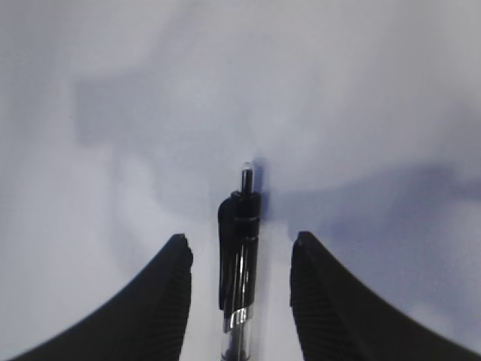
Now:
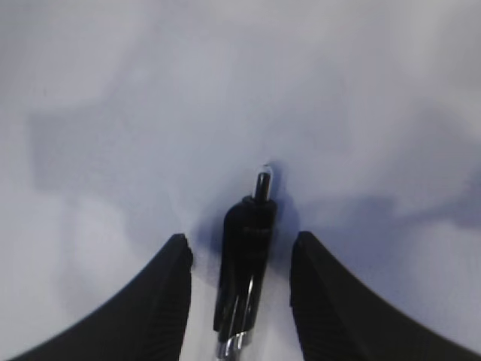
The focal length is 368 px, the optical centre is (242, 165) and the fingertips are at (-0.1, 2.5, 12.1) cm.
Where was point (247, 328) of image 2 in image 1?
[247, 304]
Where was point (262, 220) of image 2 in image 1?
[249, 210]
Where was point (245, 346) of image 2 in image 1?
[247, 319]
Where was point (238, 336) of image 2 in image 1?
[240, 312]
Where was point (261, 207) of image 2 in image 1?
[248, 199]
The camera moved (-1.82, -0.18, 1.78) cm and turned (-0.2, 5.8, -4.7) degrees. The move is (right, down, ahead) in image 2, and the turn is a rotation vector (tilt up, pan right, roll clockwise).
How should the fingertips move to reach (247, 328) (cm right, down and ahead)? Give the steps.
Same point in image 1: (247, 304)
Lens distortion: small
Corrected for the turn = (247, 304) rotated by (0.2, -5.8, 4.7) degrees = (198, 302)
Parallax in x = 198 - 247 = -49 px
Pixels from centre = 198 - 242 = -44 px
Depth = (focal length * move right - pixels from centre * move ahead) / parallax = (368 * (-1.82) - (-44) * 1.78) / (-49) = (-669.76 - (-78.32)) / (-49) = -591.44 / (-49) = 12.1 cm
Right of the camera = (x - centre x) * depth / focal length = (247 - 242) * 12.1 / 368 = 0.2 cm
Down from the camera = (y - centre y) * depth / focal length = (328 - 165) * 12.1 / 368 = 5.4 cm
Offset = (right, down, depth) - fingertips = (0.2, 5.4, 12.1) - (-0.1, 2.5, 12.1) = (0.3, 2.9, 0.0) cm
Between the fingers? no
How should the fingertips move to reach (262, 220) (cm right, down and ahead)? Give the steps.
Same point in image 1: (249, 210)
Lens distortion: small
Corrected for the turn = (249, 210) rotated by (0.2, -5.8, 4.7) degrees = (208, 208)
Parallax in x = 208 - 262 = -54 px
Pixels from centre = 208 - 242 = -34 px
Depth = (focal length * move right - pixels from centre * move ahead) / parallax = (368 * (-1.82) - (-34) * 1.78) / (-54) = (-669.76 - (-60.52)) / (-54) = -609.24 / (-54) = 11.3 cm
Right of the camera = (x - centre x) * depth / focal length = (262 - 242) * 11.3 / 368 = 0.6 cm
Down from the camera = (y - centre y) * depth / focal length = (220 - 165) * 11.3 / 368 = 1.7 cm
Offset = (right, down, depth) - fingertips = (0.6, 1.7, 11.3) - (-0.1, 2.5, 12.1) = (0.7, -0.8, -0.8) cm
Between the fingers? maybe
